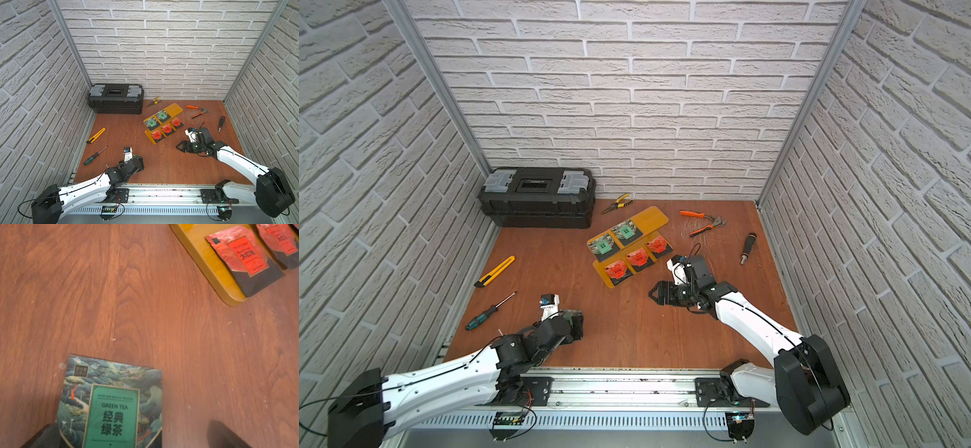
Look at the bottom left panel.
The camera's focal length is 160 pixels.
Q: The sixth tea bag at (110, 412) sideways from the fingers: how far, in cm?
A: Left: 1.9cm
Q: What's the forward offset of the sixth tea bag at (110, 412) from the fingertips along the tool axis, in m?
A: 0.022m
